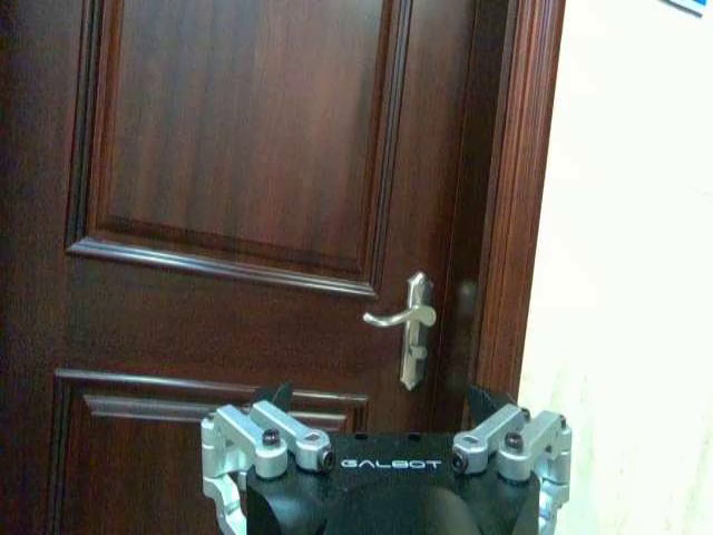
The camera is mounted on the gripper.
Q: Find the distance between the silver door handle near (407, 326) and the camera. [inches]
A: 23.0 in
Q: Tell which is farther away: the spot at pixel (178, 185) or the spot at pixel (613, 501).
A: The spot at pixel (613, 501)
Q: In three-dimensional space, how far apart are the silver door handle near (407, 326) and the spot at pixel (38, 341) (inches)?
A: 20.3 in
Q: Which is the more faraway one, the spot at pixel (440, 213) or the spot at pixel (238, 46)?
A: The spot at pixel (440, 213)
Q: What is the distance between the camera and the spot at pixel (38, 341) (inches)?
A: 18.9 in
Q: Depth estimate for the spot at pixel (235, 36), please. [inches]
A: 20.4 in
